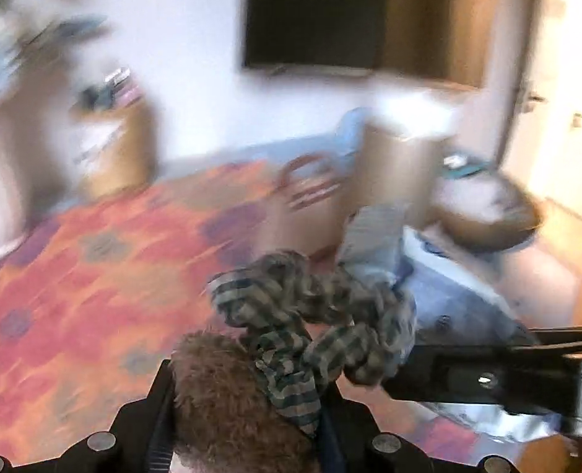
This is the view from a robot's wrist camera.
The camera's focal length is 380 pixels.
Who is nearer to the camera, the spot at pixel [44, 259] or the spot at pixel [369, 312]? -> the spot at pixel [369, 312]
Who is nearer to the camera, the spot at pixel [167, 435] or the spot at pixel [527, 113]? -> the spot at pixel [167, 435]
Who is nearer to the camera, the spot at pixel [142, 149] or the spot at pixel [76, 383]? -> the spot at pixel [76, 383]
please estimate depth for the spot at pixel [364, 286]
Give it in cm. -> 11.7 cm
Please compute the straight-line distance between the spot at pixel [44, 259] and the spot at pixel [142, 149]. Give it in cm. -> 18.5 cm
